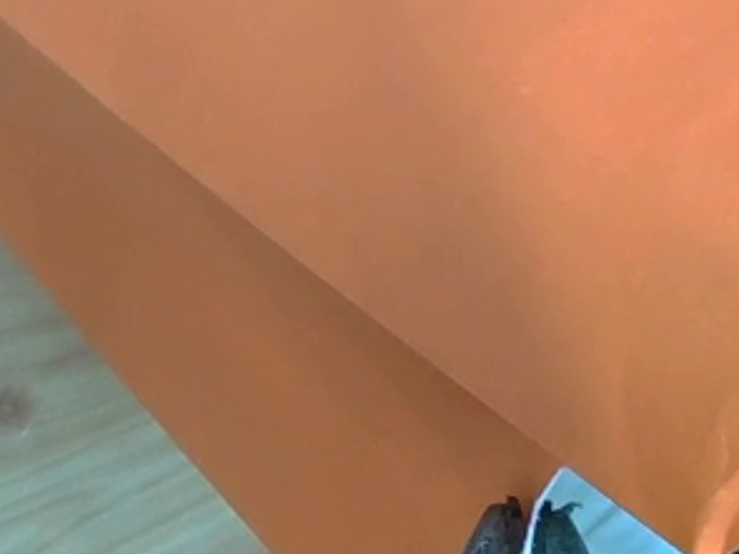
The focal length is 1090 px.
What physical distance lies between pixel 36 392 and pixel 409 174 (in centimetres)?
23.5

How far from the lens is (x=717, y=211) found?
11.0 cm

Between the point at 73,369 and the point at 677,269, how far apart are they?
0.835 ft

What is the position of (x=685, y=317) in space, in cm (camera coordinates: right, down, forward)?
(3.3, 0.4, 11.0)

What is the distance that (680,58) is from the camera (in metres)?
0.115

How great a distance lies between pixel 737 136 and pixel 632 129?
0.036ft

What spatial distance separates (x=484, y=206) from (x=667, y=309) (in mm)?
23

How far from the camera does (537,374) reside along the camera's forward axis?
0.115m

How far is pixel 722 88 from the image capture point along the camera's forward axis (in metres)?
0.113

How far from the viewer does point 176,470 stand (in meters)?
0.345

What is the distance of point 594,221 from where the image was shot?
0.114 metres

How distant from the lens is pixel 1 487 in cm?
32.8

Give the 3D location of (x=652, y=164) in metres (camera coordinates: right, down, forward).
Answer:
(0.030, -0.012, 0.113)

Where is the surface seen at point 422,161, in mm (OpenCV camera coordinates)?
(6, -13, 123)

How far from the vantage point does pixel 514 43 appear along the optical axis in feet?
0.391

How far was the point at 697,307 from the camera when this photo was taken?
11.0 centimetres
